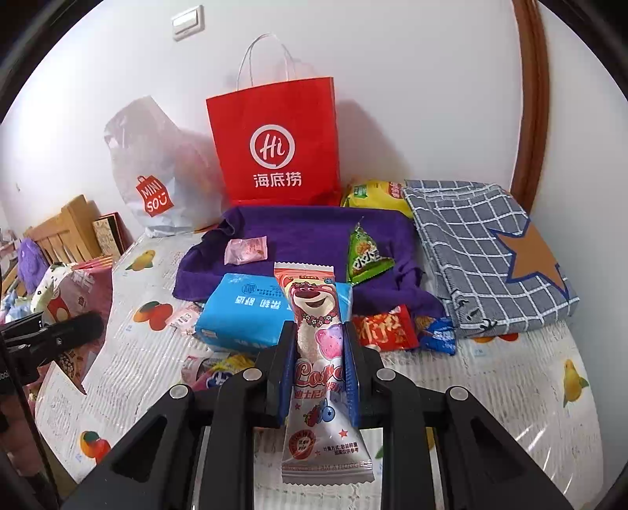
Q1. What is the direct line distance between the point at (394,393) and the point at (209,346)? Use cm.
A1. Close to 22.8 cm.

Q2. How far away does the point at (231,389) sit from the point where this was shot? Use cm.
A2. 6.8 cm, roughly.

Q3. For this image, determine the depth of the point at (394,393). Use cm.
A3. Somewhere near 6.8 cm.

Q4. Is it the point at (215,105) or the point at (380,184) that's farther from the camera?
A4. That would be the point at (380,184).

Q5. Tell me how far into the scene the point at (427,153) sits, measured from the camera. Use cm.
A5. The camera is 46.5 cm from the point at (427,153).

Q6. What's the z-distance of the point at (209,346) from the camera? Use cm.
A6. It's about 23.8 cm away.

